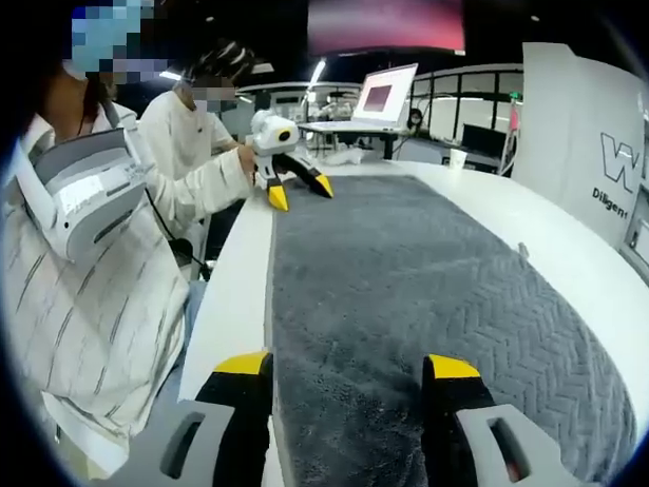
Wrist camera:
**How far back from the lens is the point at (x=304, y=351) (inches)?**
That's 5.6 inches.

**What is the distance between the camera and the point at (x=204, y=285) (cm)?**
Close to 41.4 centimeters.

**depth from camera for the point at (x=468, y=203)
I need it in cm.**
It's 41.2 centimeters away.

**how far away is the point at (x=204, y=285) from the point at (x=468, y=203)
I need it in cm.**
Looks like 58.9 centimeters.

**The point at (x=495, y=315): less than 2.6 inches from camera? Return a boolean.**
false

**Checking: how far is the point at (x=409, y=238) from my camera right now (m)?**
Close to 0.274 meters.

